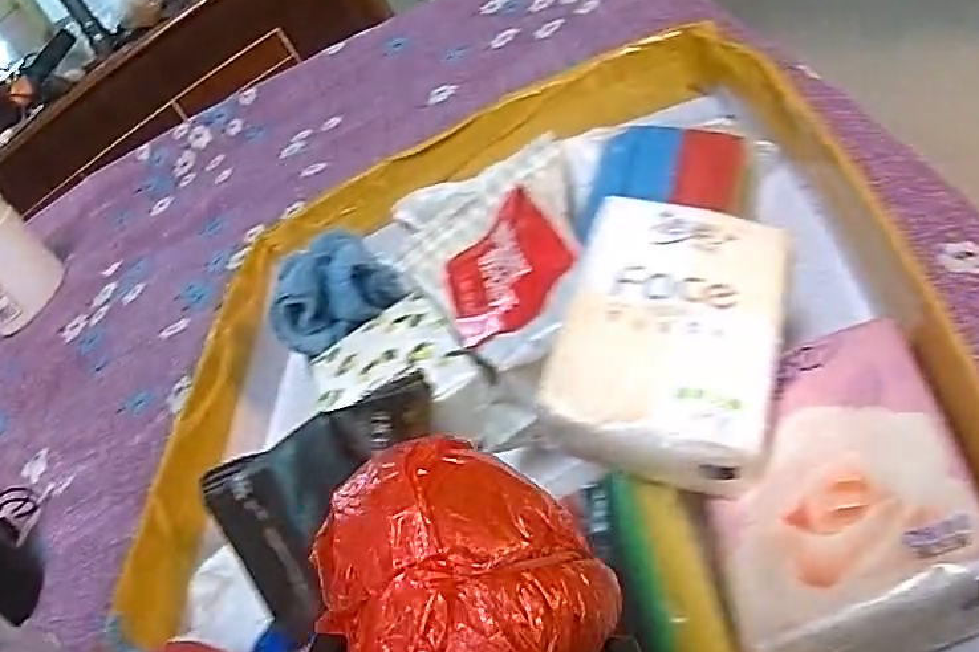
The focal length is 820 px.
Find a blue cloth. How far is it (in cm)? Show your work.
Location: (333, 286)
Opposite edges: (272, 329), (373, 257)
Size in the image = √((373 - 272)² + (329 - 257)²) = 124 px
True size ≈ 4.5 cm
Depth = focal length · true size / size in the image = 820 · 4.5 / 124 = 29.8 cm
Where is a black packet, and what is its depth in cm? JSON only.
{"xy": [267, 501], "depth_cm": 19.9}
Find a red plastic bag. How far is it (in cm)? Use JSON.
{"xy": [466, 597], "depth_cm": 10.7}
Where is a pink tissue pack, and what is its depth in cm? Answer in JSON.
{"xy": [857, 549], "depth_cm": 14.2}
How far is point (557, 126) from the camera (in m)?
0.320
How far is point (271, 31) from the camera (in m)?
1.144
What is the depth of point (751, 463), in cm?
16.0
